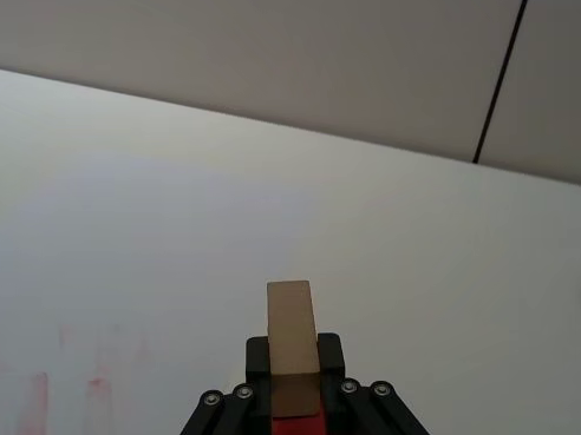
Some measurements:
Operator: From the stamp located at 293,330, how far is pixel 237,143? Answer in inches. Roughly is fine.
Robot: 12 inches
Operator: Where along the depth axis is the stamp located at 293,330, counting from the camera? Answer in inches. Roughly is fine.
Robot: 7 inches
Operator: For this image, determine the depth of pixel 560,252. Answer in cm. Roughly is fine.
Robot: 33 centimetres
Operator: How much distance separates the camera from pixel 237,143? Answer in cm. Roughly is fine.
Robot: 45 centimetres
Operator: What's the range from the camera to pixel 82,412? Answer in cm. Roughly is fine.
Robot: 21 centimetres
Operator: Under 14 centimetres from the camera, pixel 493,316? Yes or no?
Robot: no
